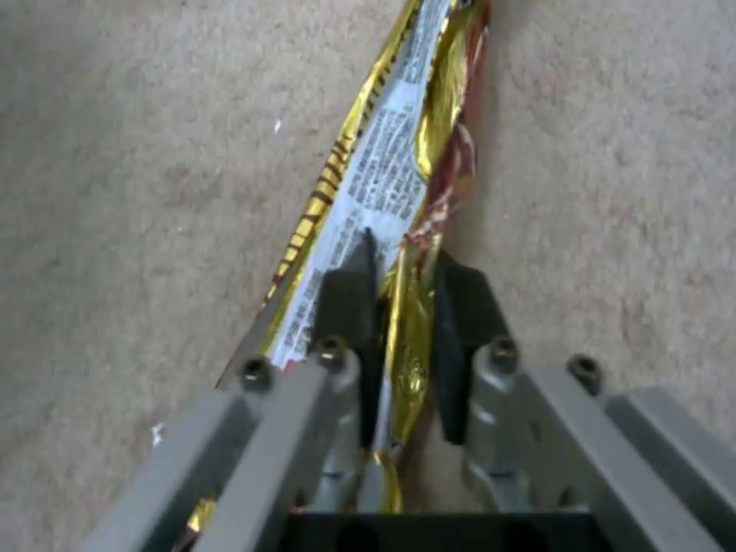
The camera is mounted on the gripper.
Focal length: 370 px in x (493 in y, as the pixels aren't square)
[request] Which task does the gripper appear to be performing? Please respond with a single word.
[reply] Grasping
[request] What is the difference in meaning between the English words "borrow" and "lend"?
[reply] To borrow is to take something temporarily, whereas to lend is to give something temporarily.
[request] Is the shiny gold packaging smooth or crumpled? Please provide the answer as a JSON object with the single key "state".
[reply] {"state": "crumpled"}
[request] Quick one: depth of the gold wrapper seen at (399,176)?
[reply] 119 mm
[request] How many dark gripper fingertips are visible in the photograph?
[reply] Two fingertips
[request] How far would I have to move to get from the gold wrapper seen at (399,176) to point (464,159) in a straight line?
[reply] 21 mm
